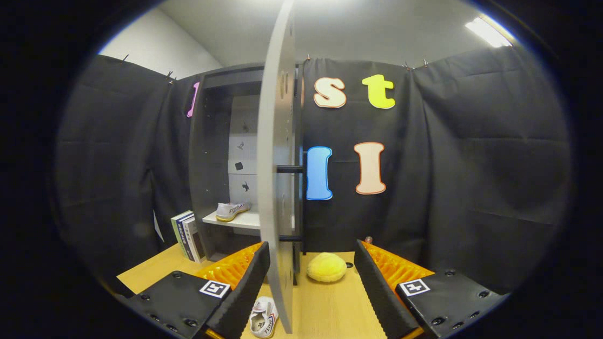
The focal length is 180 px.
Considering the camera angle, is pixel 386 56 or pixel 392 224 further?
pixel 386 56

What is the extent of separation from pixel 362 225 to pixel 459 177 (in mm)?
581

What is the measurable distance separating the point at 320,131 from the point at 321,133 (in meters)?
0.01

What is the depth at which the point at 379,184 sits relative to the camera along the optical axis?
2.412 feet

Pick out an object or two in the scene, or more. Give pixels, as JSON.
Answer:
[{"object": "wooden table", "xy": [332, 308]}, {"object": "black bar handle", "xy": [290, 169]}, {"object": "dark shoe cabinet", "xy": [210, 157]}, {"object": "yellow plush ball", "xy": [326, 267]}, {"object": "white shelf", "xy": [237, 220]}]

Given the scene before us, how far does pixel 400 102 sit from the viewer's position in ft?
2.38

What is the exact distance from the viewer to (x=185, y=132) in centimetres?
81.8

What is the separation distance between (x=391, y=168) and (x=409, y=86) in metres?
0.53

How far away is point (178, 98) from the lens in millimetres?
812

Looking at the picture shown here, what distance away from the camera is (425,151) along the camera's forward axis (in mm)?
700

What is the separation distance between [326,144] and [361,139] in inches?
6.23

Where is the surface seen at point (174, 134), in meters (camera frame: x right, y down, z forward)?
(-0.739, -0.238, 0.819)

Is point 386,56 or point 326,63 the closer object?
point 326,63

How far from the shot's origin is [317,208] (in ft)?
2.45

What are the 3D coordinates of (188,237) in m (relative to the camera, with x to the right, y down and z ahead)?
(-0.435, 0.287, 0.523)

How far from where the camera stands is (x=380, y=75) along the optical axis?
73.6cm

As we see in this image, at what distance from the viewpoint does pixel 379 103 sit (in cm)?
74.0
